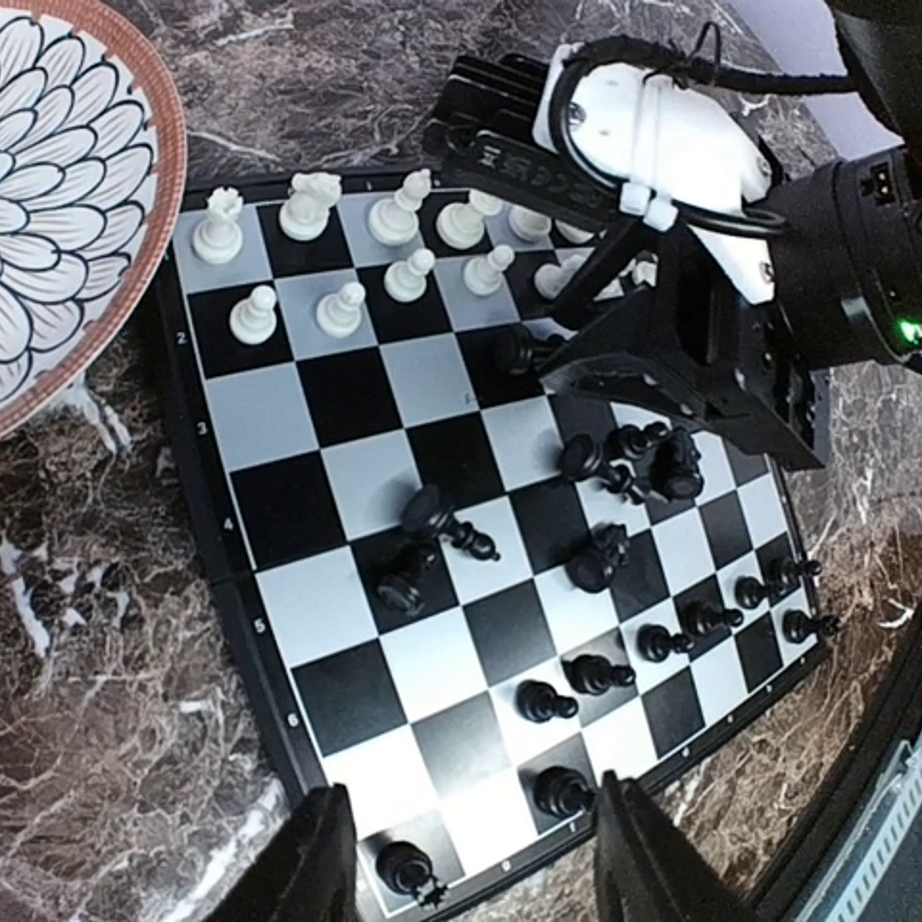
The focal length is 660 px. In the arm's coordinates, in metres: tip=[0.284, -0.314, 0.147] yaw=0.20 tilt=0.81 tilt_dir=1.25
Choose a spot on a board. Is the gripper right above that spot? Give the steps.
Board: at (308, 433)
Going straight down, the gripper lands at: (301, 722)
Error right in the image ≈ 0.000 m
Error up in the image ≈ 0.094 m
Image right, in the arm's axes = (cos(yaw), sin(yaw)) = (cos(0.20), sin(0.20)) = (0.980, 0.199)
Image up, in the arm's axes = (-sin(yaw), cos(yaw)) = (-0.199, 0.980)
Move = error right × image right + error up × image up = 0.000 × (0.980, 0.199) + 0.094 × (-0.199, 0.980) = (-0.019, 0.092) m
Goal = tip + move = (0.284, -0.314) + (-0.019, 0.092) = (0.265, -0.222) m
Distance to move = √((-0.019)² + 0.092²) = 0.094 m
Lined up (within 0.02 m)? 0.094 ≥ 0.02, so no
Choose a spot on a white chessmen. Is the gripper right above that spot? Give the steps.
White chessmen: at (218, 235)
Going straight down, the gripper lands at: (301, 722)
Error right in the image ≈ -0.040 m
Error up in the image ≈ 0.156 m
Image right, in the arm's axes = (cos(yaw), sin(yaw)) = (cos(0.20), sin(0.20)) = (0.980, 0.199)
Image up, in the arm's axes = (-sin(yaw), cos(yaw)) = (-0.199, 0.980)
Move = error right × image right + error up × image up = -0.040 × (0.980, 0.199) + 0.156 × (-0.199, 0.980) = (-0.070, 0.145) m
Goal = tip + move = (0.284, -0.314) + (-0.070, 0.145) = (0.214, -0.169) m
Distance to move = √((-0.070)² + 0.145²) = 0.161 m
Lined up (within 0.02 m)? 0.161 ≥ 0.02, so no
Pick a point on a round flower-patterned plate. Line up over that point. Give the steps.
Round flower-patterned plate: at (25, 125)
Going straight down, the gripper lands at: (301, 722)
Error right in the image ≈ -0.127 m
Error up in the image ≈ 0.206 m
Image right, in the arm's axes = (cos(yaw), sin(yaw)) = (cos(0.20), sin(0.20)) = (0.980, 0.199)
Image up, in the arm's axes = (-sin(yaw), cos(yaw)) = (-0.199, 0.980)
Move = error right × image right + error up × image up = -0.127 × (0.980, 0.199) + 0.206 × (-0.199, 0.980) = (-0.165, 0.177) m
Goal = tip + move = (0.284, -0.314) + (-0.165, 0.177) = (0.119, -0.137) m
Distance to move = √((-0.165)² + 0.177²) = 0.242 m
Lined up already (within 0.02 m)? 0.242 ≥ 0.02, so no
